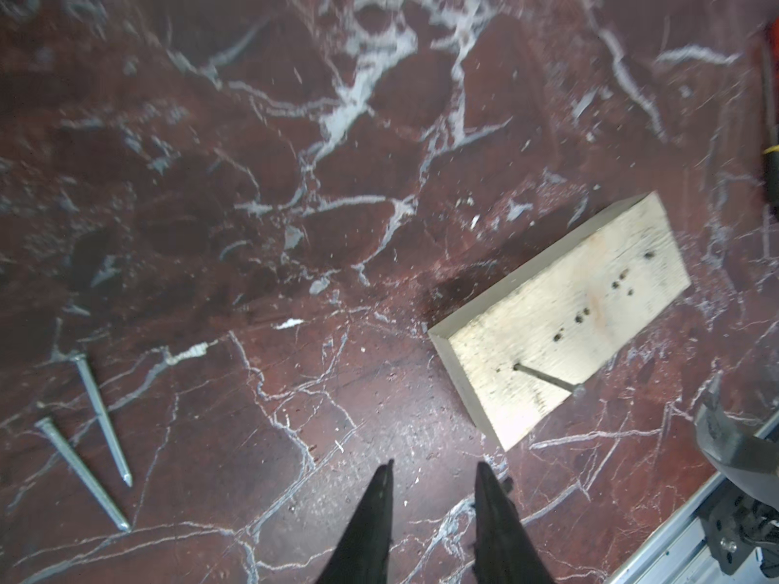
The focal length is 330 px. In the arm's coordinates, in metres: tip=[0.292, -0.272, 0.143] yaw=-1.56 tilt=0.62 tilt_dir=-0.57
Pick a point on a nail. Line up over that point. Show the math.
Nail: at (81, 357)
Going straight down, the gripper lands at: (361, 381)
Error right in the picture ≈ -0.139 m
Error up in the picture ≈ 0.022 m
Picture right, in the arm's axes = (cos(yaw), sin(yaw)) = (cos(-1.56), sin(-1.56)) = (0.011, -1.000)
Picture up, in the arm's axes = (-sin(yaw), cos(yaw)) = (1.000, 0.011)
Move = error right · picture right + error up · picture up = -0.139 · (0.011, -1.000) + 0.022 · (1.000, 0.011) = (0.020, 0.139) m
Target = tip + move = (0.292, -0.272) + (0.020, 0.139) = (0.312, -0.133) m
Length of the move = √(0.020² + 0.139²) = 0.140 m
Lined up already (within 0.02 m)? 0.140 ≥ 0.02, so no
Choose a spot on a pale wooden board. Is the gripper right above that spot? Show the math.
Pale wooden board: at (503, 331)
Going straight down, the gripper lands at: (361, 381)
Error right in the picture ≈ 0.081 m
Error up in the picture ≈ 0.030 m
Picture right, in the arm's axes = (cos(yaw), sin(yaw)) = (cos(-1.56), sin(-1.56)) = (0.011, -1.000)
Picture up, in the arm's axes = (-sin(yaw), cos(yaw)) = (1.000, 0.011)
Move = error right · picture right + error up · picture up = 0.081 · (0.011, -1.000) + 0.030 · (1.000, 0.011) = (0.031, -0.081) m
Target = tip + move = (0.292, -0.272) + (0.031, -0.081) = (0.323, -0.353) m
Length of the move = √(0.031² + (-0.081)²) = 0.087 m
Lined up (within 0.02 m)? 0.087 ≥ 0.02, so no
